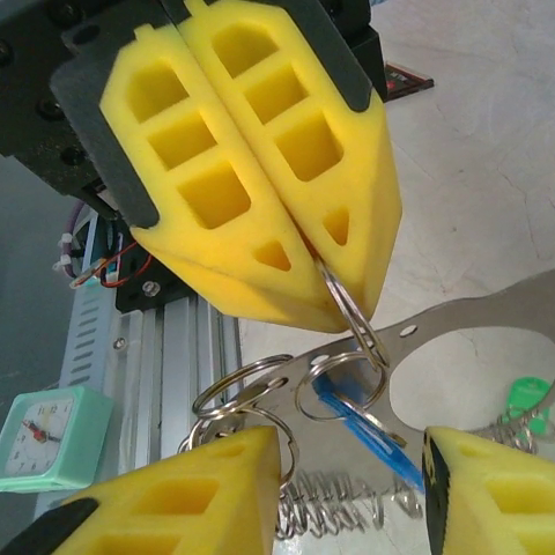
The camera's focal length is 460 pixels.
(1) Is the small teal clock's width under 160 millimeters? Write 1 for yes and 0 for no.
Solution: 1
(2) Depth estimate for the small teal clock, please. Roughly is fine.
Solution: 291 millimeters or so.
